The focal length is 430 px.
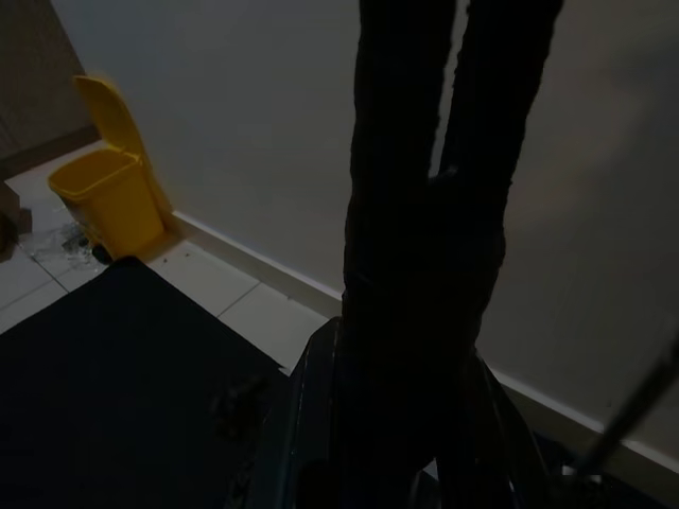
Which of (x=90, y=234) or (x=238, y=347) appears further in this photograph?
(x=90, y=234)

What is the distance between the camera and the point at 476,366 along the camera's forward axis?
77 millimetres

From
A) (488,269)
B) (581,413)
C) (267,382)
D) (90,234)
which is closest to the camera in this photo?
(488,269)

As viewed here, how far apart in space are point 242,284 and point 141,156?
44.4 centimetres

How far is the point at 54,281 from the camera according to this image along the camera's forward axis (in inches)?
45.17

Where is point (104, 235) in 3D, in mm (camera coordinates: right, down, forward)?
(-627, -48, 1120)

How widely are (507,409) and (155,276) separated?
1176mm

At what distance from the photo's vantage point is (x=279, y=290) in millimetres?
1036

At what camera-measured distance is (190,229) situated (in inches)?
46.57

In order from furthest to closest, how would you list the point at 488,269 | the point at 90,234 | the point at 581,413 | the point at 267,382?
the point at 90,234 > the point at 267,382 > the point at 581,413 > the point at 488,269

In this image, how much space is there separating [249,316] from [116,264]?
464mm

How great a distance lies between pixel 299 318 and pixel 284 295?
0.083m

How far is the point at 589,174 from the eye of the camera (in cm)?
45.6

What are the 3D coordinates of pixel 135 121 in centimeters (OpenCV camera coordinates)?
(-52.1, -33.3, 106.9)

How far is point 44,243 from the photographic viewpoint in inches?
49.88

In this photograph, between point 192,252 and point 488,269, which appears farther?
point 192,252

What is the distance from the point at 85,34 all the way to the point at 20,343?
2.408ft

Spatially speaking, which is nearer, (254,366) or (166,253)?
(254,366)

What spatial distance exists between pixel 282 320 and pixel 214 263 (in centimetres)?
29.9

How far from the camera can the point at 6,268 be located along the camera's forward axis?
3.964 ft

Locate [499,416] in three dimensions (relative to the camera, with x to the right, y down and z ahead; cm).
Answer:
(2.5, 2.6, 6.9)

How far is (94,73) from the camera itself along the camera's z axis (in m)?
1.070

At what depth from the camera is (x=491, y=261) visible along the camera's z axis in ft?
0.224
